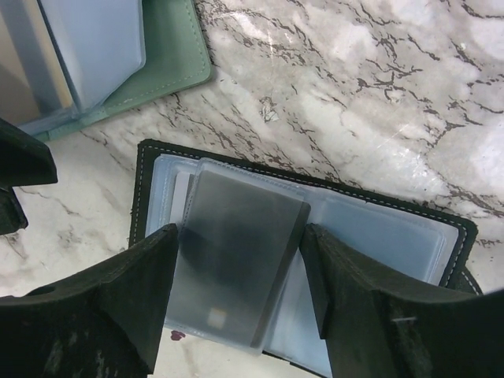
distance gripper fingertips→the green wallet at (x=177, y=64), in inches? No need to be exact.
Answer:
3in
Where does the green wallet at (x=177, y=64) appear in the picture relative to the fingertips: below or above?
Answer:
above
